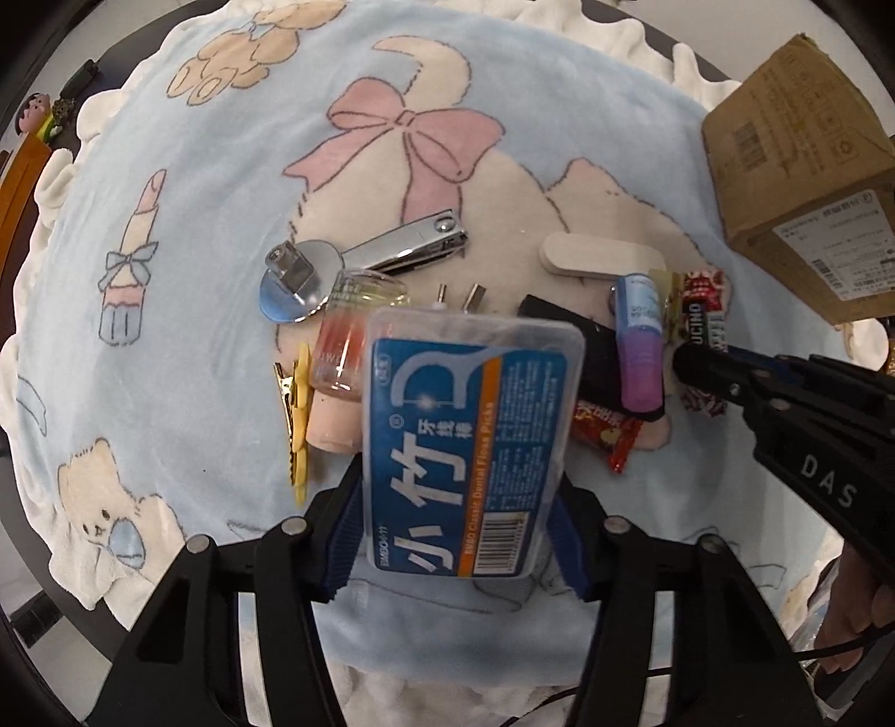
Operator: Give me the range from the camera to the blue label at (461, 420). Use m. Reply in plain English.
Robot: Its depth is about 0.081 metres.
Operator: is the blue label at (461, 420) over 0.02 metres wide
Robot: Yes
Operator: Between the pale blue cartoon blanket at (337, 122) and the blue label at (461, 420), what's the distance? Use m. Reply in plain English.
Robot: Best guess: 0.153 metres.
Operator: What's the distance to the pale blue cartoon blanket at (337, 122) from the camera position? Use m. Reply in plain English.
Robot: I'd estimate 0.129 metres.
